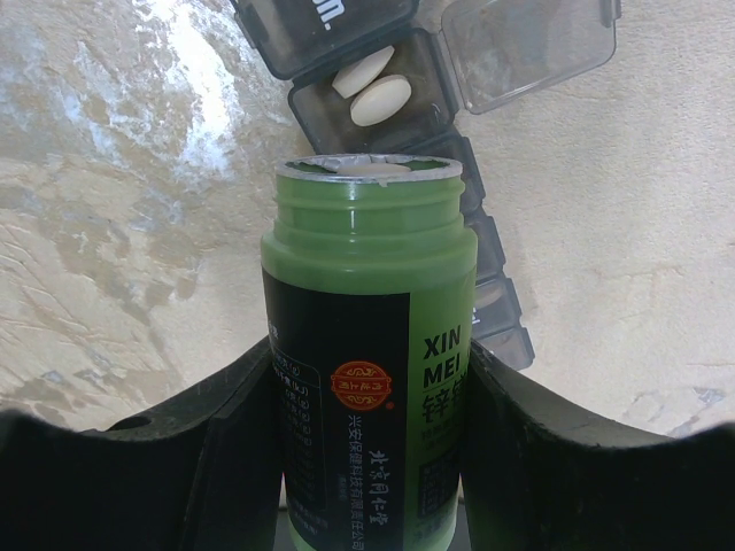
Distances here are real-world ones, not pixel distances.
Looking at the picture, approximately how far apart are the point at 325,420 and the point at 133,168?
105mm

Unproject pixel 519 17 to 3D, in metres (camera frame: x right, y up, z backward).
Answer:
(0.039, 0.073, -0.123)

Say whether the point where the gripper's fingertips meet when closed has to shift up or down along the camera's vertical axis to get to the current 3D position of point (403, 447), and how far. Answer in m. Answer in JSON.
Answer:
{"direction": "down", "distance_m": 0.018}

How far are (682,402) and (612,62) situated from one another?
0.218 meters

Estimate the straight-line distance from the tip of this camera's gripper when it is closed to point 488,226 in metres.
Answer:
0.054

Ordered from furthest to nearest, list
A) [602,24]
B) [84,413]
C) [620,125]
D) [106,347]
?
[84,413] > [106,347] > [620,125] > [602,24]

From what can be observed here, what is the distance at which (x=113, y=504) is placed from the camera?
1.72 inches

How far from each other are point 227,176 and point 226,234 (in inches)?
0.93

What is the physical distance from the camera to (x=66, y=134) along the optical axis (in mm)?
135

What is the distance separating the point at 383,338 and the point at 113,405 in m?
0.197

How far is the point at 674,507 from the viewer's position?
0.125ft

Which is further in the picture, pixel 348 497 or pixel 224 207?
pixel 224 207

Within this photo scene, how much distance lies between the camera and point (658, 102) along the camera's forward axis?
5.60 inches

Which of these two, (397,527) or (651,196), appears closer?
(397,527)

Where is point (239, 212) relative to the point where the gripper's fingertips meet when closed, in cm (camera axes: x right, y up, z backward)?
(-4.6, 4.2, -0.8)

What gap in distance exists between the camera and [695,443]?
35 mm

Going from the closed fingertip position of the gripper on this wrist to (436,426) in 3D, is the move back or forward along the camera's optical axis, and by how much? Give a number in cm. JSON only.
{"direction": "back", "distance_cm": 4.9}

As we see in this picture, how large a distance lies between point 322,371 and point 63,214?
12.0cm

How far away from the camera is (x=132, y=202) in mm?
151

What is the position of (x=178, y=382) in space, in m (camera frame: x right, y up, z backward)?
(-0.095, -0.048, -0.216)

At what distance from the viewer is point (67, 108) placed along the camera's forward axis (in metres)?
0.130

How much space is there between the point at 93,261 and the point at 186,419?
0.400 feet

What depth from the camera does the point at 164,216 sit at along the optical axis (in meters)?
0.156

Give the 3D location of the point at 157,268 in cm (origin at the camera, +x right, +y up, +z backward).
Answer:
(-8.3, 0.5, -17.0)

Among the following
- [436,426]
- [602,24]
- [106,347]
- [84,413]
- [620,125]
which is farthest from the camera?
[84,413]

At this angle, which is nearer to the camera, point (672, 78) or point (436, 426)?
point (436, 426)

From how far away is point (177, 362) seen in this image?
0.206m
